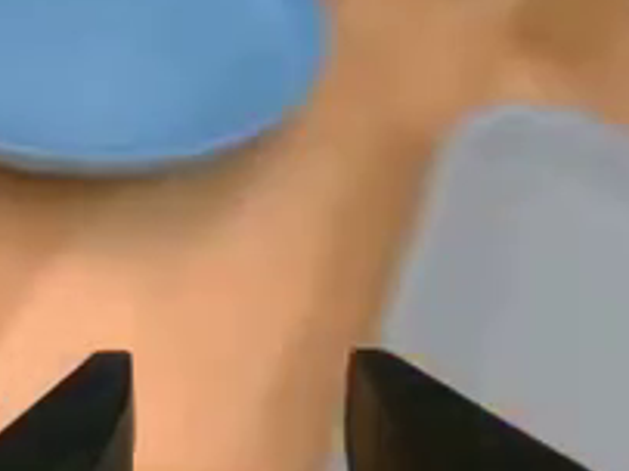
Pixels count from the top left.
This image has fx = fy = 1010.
the point at <113, 218> distance from viewpoint = 425 millimetres
estimated 3D distance, the point at <373, 404> to the point at <308, 44> = 403 millimetres
range to the point at <559, 398> = 439 millimetres
line length the point at <113, 218> to the point at <258, 44> = 126 millimetres
depth order the point at <140, 280> vs the point at <258, 44> - farther = the point at <258, 44>
